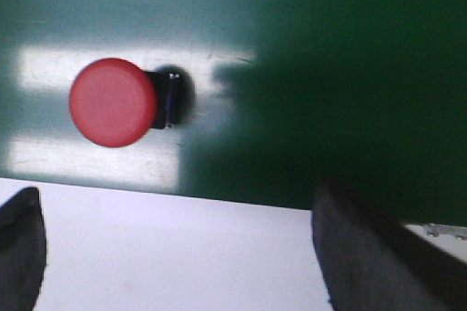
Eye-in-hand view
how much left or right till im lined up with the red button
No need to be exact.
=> Approximately 1 inch left.
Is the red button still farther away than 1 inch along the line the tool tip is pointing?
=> Yes
